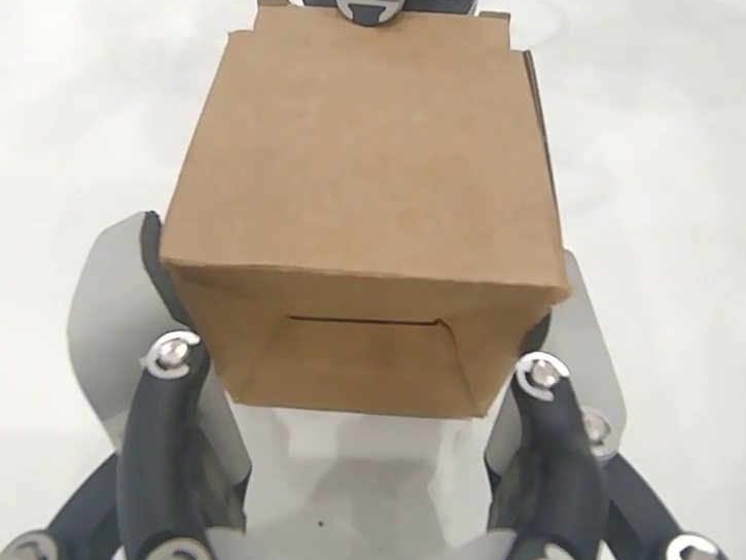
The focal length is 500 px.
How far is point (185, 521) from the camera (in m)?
0.065
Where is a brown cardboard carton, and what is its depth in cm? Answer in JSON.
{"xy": [360, 233], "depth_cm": 9.5}
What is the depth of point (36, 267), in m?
0.181
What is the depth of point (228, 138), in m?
0.112
